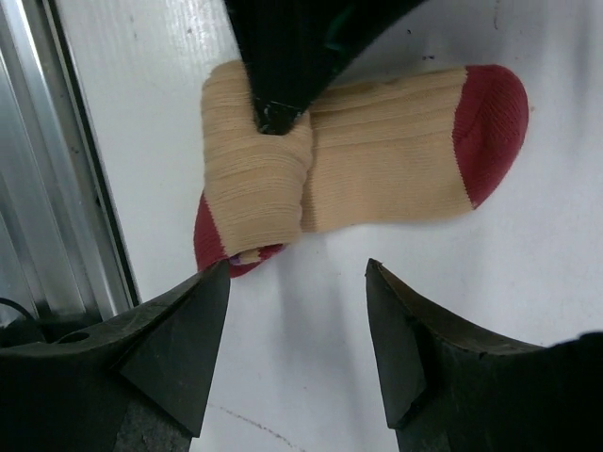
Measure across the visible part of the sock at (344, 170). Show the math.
Real span ≈ 14.2 cm
Edge pixels: (205, 169), (505, 172)
Apparent span = √((505 − 205)² + (172 − 169)²) = 300 px
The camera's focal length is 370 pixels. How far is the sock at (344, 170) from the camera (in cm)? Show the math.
Depth = focal length × real span / apparent span = 370 × 14.2 / 300 = 17.5 cm
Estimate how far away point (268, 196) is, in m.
0.160
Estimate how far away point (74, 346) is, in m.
0.069
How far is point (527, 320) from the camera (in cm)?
23.3
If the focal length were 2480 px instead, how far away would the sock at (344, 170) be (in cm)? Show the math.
Depth = focal length × real span / apparent span = 2480 × 14.2 / 300 = 117.4 cm
